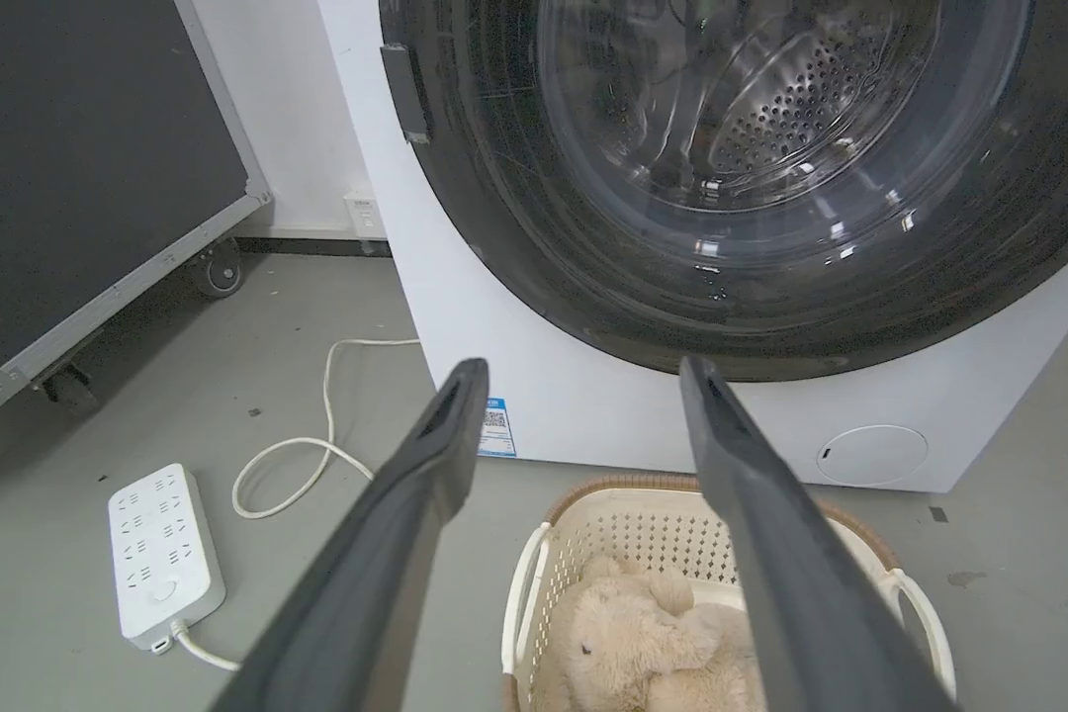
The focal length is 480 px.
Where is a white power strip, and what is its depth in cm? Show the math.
Pixel: (168, 577)
Opposite edges: (115, 572), (211, 546)
Apparent size = √((211 − 115)² + (572 − 546)²) = 99 px
Physical size ≈ 11.1 cm
Distance from the camera = focal length × physical size ÷ apparent size = 480 × 11.1 ÷ 99 = 53.8 cm
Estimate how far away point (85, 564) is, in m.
0.563
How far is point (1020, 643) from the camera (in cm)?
45.9
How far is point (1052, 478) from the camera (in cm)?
59.9
